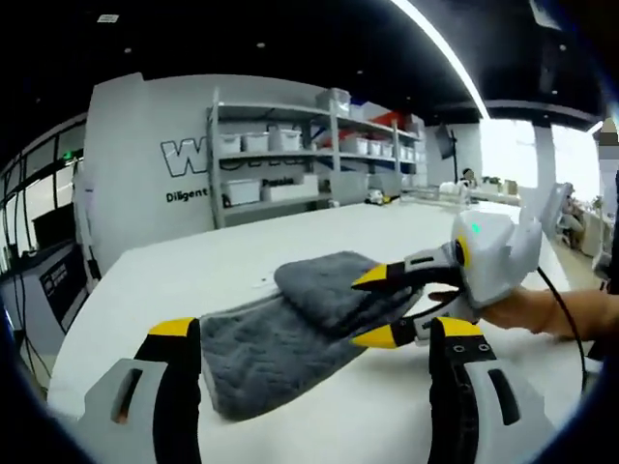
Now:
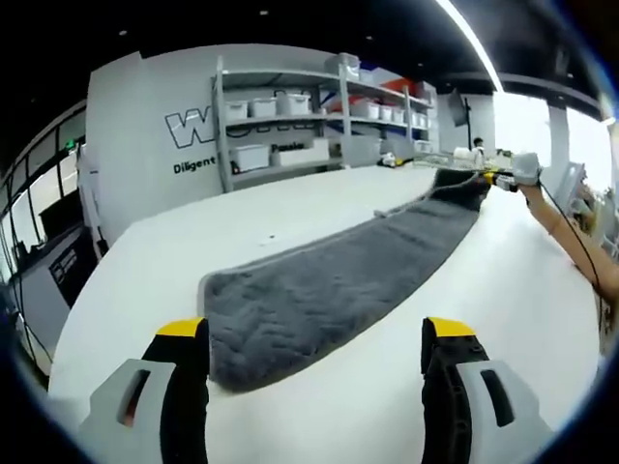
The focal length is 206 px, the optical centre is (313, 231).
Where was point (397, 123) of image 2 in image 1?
[386, 157]
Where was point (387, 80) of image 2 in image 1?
[376, 115]
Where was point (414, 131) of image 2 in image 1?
[402, 165]
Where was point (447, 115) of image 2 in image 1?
[434, 147]
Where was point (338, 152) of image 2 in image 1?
[328, 187]
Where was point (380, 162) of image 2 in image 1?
[368, 200]
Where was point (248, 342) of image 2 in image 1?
[245, 379]
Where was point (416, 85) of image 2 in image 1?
[404, 118]
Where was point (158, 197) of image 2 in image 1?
[149, 224]
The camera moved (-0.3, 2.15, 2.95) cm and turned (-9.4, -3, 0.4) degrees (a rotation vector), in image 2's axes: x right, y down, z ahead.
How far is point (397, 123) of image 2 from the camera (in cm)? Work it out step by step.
In image 1: (386, 157)
Lens distortion: too large to triangulate
Estimated depth ≈ 288.2 cm
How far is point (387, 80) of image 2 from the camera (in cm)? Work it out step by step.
In image 1: (376, 115)
Lens distortion: too large to triangulate
Estimated depth ≈ 330.6 cm
